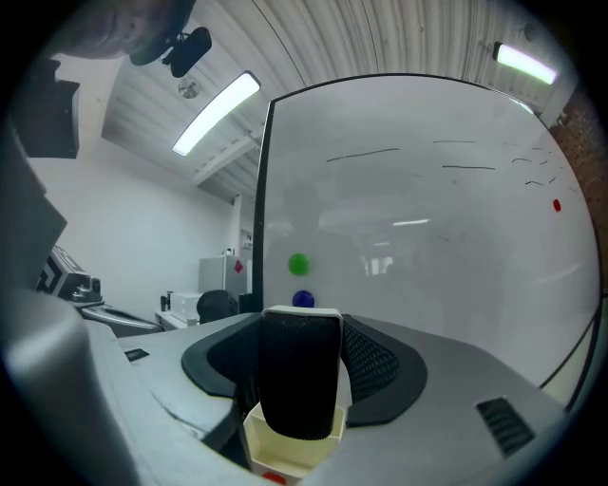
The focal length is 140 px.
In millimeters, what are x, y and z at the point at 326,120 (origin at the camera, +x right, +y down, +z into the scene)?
(49, -272, 256)

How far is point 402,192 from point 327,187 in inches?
4.38

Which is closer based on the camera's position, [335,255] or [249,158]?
[335,255]

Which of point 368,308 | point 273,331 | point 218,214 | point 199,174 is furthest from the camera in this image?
point 218,214

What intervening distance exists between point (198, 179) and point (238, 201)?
98.5 cm

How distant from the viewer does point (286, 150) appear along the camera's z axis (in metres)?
0.267

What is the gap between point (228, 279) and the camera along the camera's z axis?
6.104 ft

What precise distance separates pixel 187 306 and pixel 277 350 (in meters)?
1.611

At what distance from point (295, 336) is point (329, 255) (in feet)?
0.389

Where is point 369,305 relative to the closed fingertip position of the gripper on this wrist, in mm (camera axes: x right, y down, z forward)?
(85, 22, 50)

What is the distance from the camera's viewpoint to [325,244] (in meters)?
0.193

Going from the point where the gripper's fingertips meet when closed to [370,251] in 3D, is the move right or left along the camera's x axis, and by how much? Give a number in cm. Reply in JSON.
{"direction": "right", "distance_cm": 9.1}

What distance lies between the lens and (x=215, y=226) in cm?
242.8

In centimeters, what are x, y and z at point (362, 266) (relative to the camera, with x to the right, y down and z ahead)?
(7.2, 2.9, 17.0)

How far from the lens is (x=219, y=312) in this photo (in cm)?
65.0

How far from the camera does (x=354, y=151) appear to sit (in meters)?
0.213

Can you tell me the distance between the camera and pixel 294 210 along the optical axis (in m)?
0.223

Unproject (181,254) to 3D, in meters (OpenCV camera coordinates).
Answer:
(-1.876, 0.181, 1.800)

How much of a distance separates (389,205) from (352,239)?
0.231 ft

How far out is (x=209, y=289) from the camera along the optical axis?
1.851m

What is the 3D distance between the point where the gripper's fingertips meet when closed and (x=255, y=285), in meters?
0.127

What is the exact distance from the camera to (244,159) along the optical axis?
2055mm

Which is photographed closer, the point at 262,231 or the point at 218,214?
the point at 262,231

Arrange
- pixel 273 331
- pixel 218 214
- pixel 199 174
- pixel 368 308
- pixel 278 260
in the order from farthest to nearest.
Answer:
1. pixel 218 214
2. pixel 199 174
3. pixel 278 260
4. pixel 368 308
5. pixel 273 331

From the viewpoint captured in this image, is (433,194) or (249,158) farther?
(249,158)

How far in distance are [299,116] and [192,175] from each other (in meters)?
2.791

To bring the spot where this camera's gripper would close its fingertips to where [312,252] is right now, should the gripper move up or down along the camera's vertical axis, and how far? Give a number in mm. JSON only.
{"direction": "up", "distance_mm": 39}
